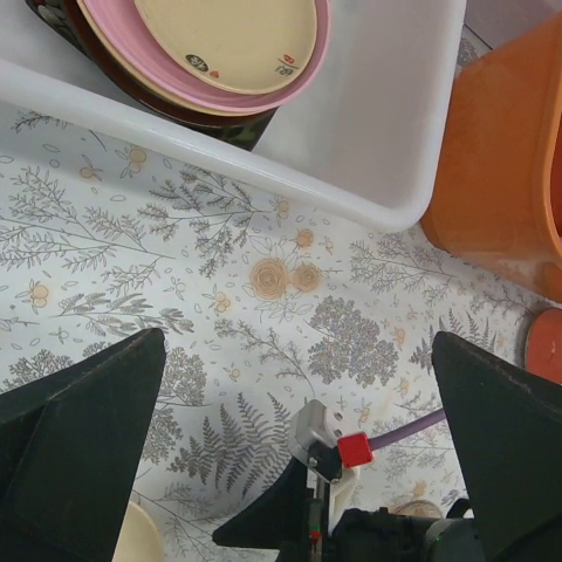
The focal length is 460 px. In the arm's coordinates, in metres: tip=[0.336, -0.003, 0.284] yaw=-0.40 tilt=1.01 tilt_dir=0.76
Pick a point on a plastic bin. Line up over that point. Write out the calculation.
Plastic bin: at (351, 149)
Going straight down, the gripper lands at: (127, 310)
Offset right in the image ~ 0.193 m
Offset up in the image ~ 0.151 m
Image right, in the arm's axes = (cos(yaw), sin(yaw)) = (cos(-0.40), sin(-0.40)) = (0.921, -0.389)
Image up, in the arm's axes = (-sin(yaw), cos(yaw)) = (0.389, 0.921)
Move = offset right * image right + offset up * image up = 0.193 * (0.921, -0.389) + 0.151 * (0.389, 0.921) = (0.236, 0.064) m
Goal = tip + move = (0.336, -0.003) + (0.236, 0.064) = (0.572, 0.061) m
Length of the move = sqrt(0.236**2 + 0.064**2) = 0.245 m
Lined up before moving (within 0.02 m)? 0.245 >= 0.02, so no
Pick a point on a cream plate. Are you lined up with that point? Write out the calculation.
Cream plate: at (247, 47)
Going straight down, the gripper lands at: (127, 310)
Offset right in the image ~ 0.077 m
Offset up in the image ~ 0.209 m
Image right, in the arm's axes = (cos(yaw), sin(yaw)) = (cos(-0.40), sin(-0.40)) = (0.921, -0.389)
Image up, in the arm's axes = (-sin(yaw), cos(yaw)) = (0.389, 0.921)
Move = offset right * image right + offset up * image up = 0.077 * (0.921, -0.389) + 0.209 * (0.389, 0.921) = (0.152, 0.163) m
Goal = tip + move = (0.336, -0.003) + (0.152, 0.163) = (0.488, 0.160) m
Length of the move = sqrt(0.152**2 + 0.163**2) = 0.223 m
Lined up (within 0.02 m)? 0.223 >= 0.02, so no
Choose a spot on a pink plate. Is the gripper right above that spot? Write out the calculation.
Pink plate: at (117, 18)
Going straight down, the gripper lands at: (127, 310)
Offset right in the image ~ -0.021 m
Offset up in the image ~ 0.199 m
Image right, in the arm's axes = (cos(yaw), sin(yaw)) = (cos(-0.40), sin(-0.40)) = (0.921, -0.389)
Image up, in the arm's axes = (-sin(yaw), cos(yaw)) = (0.389, 0.921)
Move = offset right * image right + offset up * image up = -0.021 * (0.921, -0.389) + 0.199 * (0.389, 0.921) = (0.058, 0.191) m
Goal = tip + move = (0.336, -0.003) + (0.058, 0.191) = (0.394, 0.188) m
Length of the move = sqrt(0.058**2 + 0.191**2) = 0.200 m
Lined up (within 0.02 m)? 0.200 >= 0.02, so no
